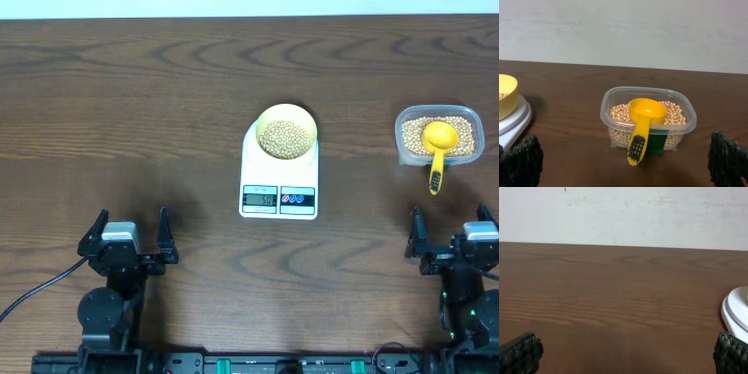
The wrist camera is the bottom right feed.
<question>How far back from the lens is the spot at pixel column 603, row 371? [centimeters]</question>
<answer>25.0 centimeters.</answer>
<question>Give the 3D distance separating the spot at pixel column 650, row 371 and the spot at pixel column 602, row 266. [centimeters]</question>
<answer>30.4 centimeters.</answer>
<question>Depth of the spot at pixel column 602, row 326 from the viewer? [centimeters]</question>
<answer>31.6 centimeters.</answer>
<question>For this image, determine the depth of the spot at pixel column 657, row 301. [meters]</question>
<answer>0.373 meters.</answer>
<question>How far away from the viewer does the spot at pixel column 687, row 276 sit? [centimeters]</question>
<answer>45.6 centimeters.</answer>
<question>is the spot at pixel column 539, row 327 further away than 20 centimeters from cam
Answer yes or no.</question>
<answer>Yes.</answer>
